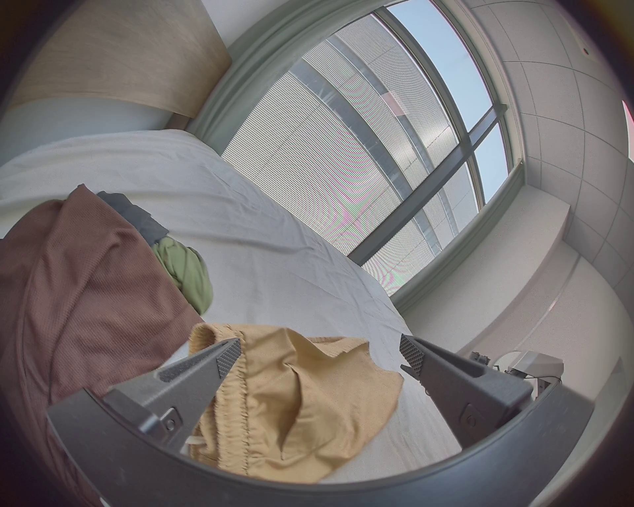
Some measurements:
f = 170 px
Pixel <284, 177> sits 106.9 cm from the camera.
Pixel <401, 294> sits 172.5 cm from the camera.
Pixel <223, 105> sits 66.3 cm from the camera.
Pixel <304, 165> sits 106.5 cm from the camera.
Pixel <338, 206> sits 129.3 cm from the camera.
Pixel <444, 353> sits 5.8 cm from the camera.
